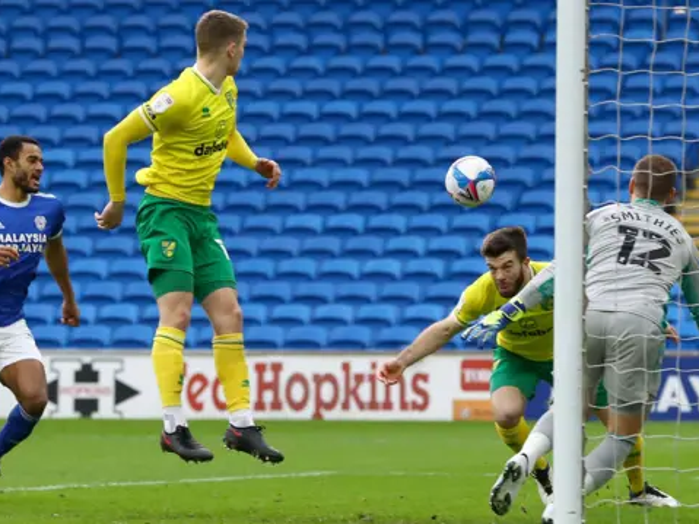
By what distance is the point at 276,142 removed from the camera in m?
43.4

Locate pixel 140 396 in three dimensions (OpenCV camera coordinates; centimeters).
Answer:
(-233, 150, 3550)

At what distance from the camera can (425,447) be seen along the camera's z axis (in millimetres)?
27824

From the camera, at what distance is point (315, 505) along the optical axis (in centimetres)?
1720

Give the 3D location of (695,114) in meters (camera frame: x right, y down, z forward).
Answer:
(4.63, -1.97, 42.63)

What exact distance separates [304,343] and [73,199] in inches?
211

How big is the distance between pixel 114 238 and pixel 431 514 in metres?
26.1

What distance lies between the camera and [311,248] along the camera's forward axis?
40528 mm

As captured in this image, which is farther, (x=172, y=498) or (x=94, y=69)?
(x=94, y=69)

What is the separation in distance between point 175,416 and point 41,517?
0.87 m

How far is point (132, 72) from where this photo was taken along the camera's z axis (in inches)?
1794

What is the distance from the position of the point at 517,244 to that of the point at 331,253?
80.1 ft

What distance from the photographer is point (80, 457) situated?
2526cm

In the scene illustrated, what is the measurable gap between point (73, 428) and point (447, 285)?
743cm

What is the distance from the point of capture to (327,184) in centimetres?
4219

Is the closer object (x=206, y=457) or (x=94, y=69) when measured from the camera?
(x=206, y=457)

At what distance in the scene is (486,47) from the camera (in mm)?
44873

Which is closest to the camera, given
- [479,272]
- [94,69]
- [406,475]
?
[406,475]

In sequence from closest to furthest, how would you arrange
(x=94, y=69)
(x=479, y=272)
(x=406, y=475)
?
1. (x=406, y=475)
2. (x=479, y=272)
3. (x=94, y=69)

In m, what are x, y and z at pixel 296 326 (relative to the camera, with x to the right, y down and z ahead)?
(-0.64, 0.78, 38.71)

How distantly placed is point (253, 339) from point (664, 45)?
8570 mm

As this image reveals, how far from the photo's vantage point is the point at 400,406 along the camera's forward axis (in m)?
35.1

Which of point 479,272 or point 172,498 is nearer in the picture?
point 172,498
